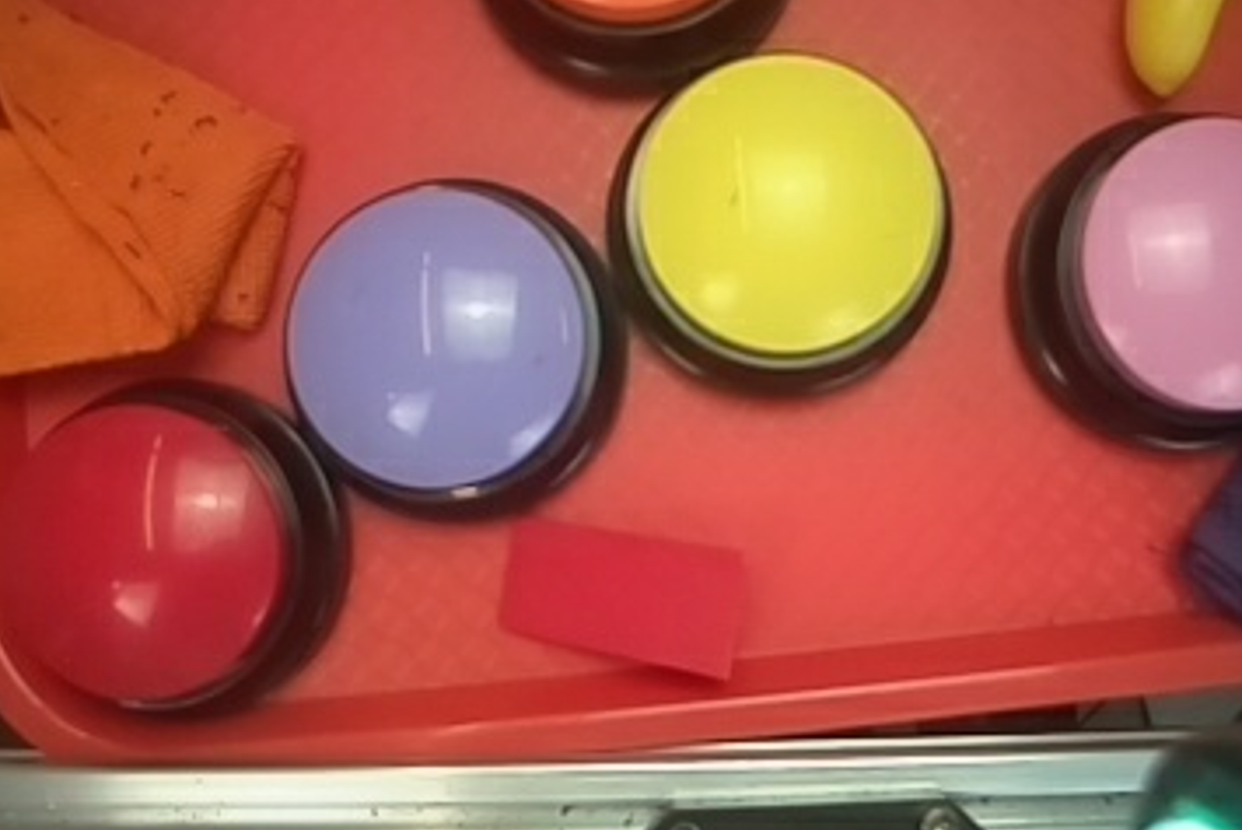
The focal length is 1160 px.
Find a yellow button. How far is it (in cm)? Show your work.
Pixel: (781, 208)
Opposite edges: (691, 86), (874, 359)
Size in pixels = √((874 − 691)² + (359 − 86)²) = 329 px
True size ≈ 7.9 cm
Depth = focal length × true size ÷ size in pixels = 1160 × 7.9 ÷ 329 = 27.9 cm
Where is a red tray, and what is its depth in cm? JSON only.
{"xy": [1054, 611], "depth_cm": 30.1}
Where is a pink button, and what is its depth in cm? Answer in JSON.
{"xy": [1215, 267], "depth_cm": 26.9}
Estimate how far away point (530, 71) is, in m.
0.305
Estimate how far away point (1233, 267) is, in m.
0.269
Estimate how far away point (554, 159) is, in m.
0.305
